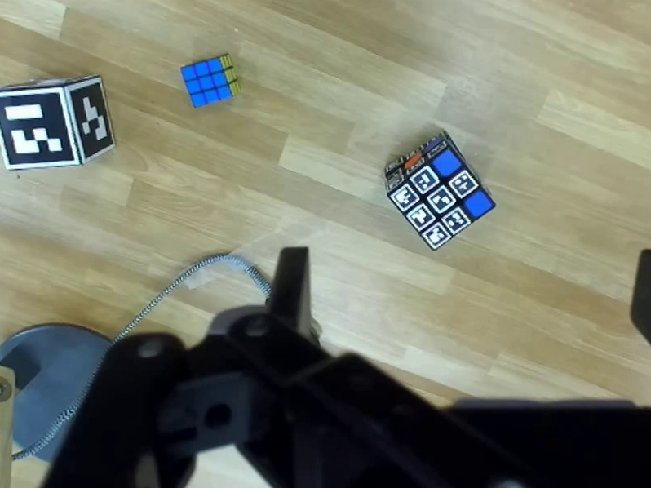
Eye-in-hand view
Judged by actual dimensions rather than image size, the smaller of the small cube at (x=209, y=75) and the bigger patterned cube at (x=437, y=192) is the small cube.
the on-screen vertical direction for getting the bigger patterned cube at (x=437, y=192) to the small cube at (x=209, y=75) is up
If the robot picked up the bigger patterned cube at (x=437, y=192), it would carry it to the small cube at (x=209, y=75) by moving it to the left in the frame.
